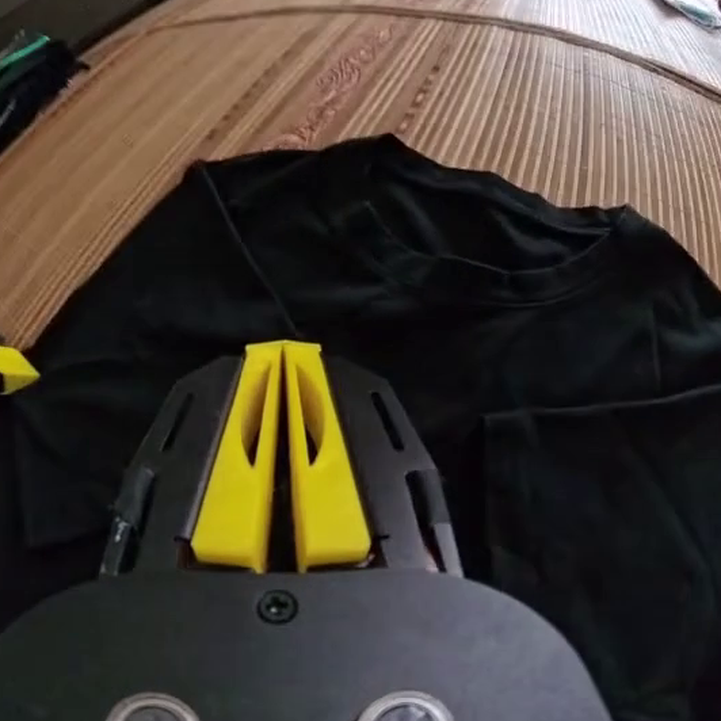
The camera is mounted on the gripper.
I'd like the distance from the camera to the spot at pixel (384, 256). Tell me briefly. The camera is separated from the spot at pixel (384, 256) by 12.8 inches.
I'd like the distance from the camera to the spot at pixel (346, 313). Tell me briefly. The camera is separated from the spot at pixel (346, 313) by 12.2 inches.
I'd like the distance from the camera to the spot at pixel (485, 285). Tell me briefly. The camera is separated from the spot at pixel (485, 285) by 11.9 inches.
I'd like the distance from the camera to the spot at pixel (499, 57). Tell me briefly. The camera is separated from the spot at pixel (499, 57) by 17.4 inches.
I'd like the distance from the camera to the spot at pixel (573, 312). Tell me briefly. The camera is separated from the spot at pixel (573, 312) by 11.2 inches.
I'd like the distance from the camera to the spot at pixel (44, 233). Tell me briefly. The camera is separated from the spot at pixel (44, 233) by 16.6 inches.
